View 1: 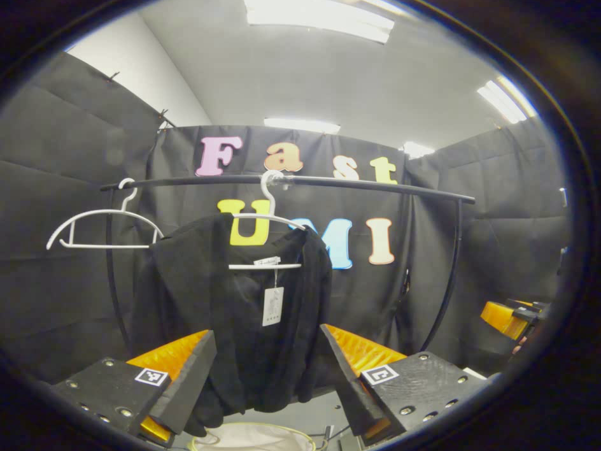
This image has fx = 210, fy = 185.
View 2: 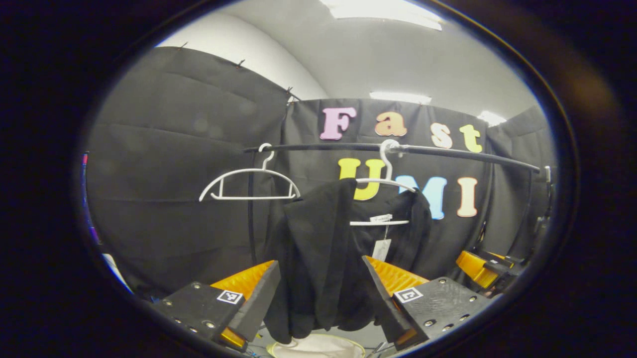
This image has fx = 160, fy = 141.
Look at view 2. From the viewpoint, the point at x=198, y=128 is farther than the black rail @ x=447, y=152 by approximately forty-three centimetres.
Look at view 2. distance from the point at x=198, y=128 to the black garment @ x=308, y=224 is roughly ninety-one centimetres
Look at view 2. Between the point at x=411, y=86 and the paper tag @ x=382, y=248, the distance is three hundred seventeen centimetres.
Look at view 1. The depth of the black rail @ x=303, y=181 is thirty-eight centimetres.
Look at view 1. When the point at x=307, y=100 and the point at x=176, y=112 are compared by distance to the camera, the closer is the point at x=176, y=112.
